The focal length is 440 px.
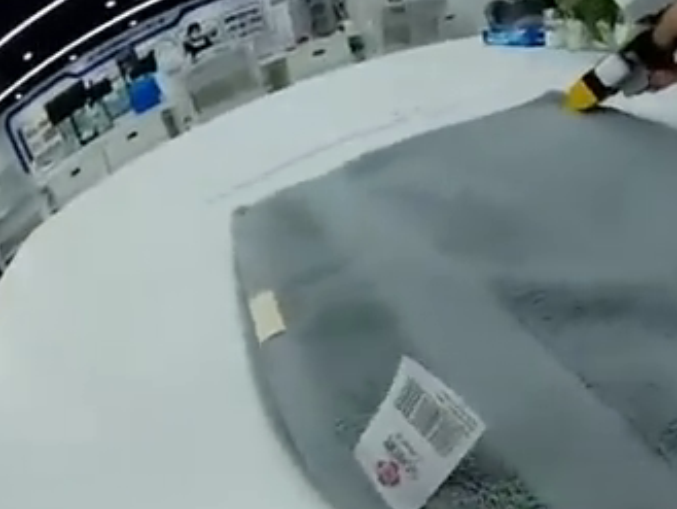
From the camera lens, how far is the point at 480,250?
0.662 ft

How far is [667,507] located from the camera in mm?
79

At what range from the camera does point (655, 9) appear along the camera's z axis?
0.243 meters

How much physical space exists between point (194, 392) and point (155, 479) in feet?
0.159

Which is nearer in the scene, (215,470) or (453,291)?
(215,470)

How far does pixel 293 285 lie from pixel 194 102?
2.593 meters

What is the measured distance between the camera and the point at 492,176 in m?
0.263

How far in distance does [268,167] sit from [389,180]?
0.652 feet

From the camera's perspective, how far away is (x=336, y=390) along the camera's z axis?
0.532 ft

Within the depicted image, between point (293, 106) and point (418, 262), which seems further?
point (293, 106)

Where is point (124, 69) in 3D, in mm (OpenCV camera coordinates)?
(-2913, -2525, 4894)

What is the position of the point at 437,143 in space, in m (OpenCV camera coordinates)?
(0.075, -0.091, 0.339)

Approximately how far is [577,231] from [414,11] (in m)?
2.982

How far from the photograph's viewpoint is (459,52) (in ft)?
2.739

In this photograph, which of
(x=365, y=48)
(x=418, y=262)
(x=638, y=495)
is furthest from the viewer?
(x=365, y=48)

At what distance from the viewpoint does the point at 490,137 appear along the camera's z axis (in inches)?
12.81

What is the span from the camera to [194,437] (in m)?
0.177

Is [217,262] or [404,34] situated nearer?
[217,262]

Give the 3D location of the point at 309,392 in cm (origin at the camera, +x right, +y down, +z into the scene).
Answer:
(-1.3, 5.4, 16.8)

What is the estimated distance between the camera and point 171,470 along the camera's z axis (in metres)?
0.165

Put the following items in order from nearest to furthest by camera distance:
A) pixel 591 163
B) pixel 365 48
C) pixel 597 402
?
pixel 597 402, pixel 591 163, pixel 365 48

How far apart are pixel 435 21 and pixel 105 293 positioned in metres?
2.984

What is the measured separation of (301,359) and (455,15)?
132.10 inches
